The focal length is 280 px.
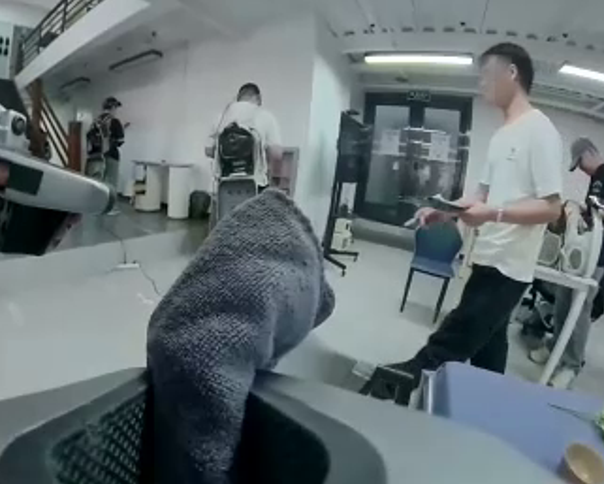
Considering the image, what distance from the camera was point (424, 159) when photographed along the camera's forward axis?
17.602 ft

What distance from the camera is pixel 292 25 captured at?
3.025 meters

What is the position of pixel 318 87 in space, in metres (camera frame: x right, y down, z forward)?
(0.289, -1.810, 3.268)

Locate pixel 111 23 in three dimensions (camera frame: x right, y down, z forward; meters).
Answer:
(-2.001, -2.638, 2.311)

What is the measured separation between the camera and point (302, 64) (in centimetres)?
309.7

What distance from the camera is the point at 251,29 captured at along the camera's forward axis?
319.0 cm

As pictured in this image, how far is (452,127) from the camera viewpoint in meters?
5.076

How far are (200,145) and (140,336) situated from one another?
2.950 m

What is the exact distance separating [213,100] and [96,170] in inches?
73.44

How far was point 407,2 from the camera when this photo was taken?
263.9cm

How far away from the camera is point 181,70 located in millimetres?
3641

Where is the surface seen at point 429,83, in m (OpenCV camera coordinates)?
(2.249, -2.501, 4.526)

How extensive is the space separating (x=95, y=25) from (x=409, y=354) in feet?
15.952

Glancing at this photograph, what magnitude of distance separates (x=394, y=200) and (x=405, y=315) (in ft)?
11.253

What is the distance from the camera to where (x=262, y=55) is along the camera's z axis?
3.215 m

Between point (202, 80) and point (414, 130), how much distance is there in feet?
12.843

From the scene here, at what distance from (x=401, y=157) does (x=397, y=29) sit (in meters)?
2.557

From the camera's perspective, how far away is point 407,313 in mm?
2716
